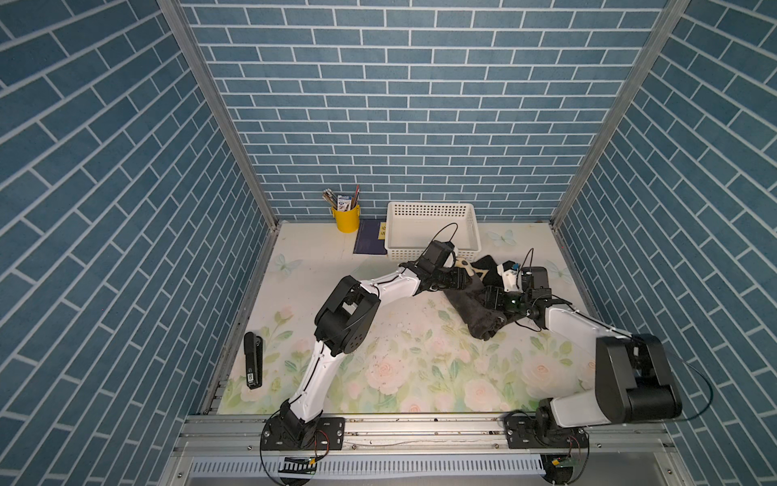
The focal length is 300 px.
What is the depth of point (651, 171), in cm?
79.6
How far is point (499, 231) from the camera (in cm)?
121.1
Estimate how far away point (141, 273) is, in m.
0.64
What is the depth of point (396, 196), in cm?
117.2
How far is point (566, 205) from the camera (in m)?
1.19
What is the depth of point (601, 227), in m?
1.00
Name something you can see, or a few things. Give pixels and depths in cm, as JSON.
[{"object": "dark blue book", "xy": [368, 228], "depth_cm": 119.7}, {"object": "yellow metal pencil bucket", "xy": [347, 221], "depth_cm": 116.5}, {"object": "white blue pencil box", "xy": [344, 202], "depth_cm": 107.2}, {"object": "aluminium base rail", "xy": [616, 451], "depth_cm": 73.0}, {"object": "red pencil", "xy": [357, 190], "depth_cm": 112.9}, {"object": "bundle of pencils", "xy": [327, 194], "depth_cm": 107.4}]
